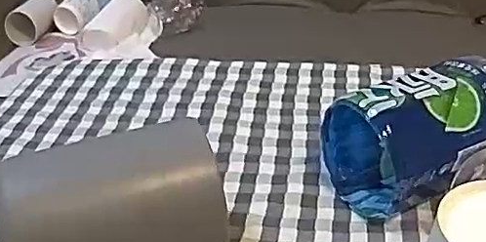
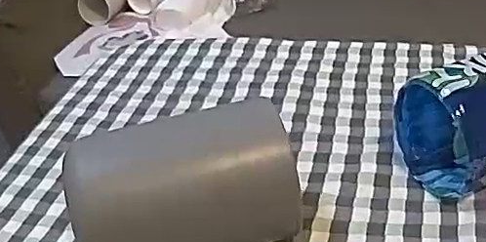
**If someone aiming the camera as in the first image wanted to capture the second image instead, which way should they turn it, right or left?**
Left.

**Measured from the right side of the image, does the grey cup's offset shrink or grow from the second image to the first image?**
Grow.

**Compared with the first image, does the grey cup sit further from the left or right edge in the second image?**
Left.

